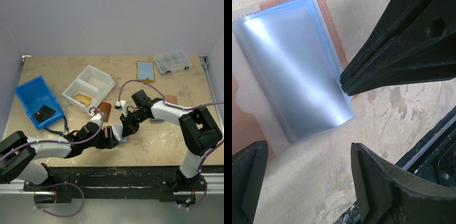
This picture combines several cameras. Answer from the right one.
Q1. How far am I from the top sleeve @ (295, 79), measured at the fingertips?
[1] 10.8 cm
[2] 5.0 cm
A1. 2

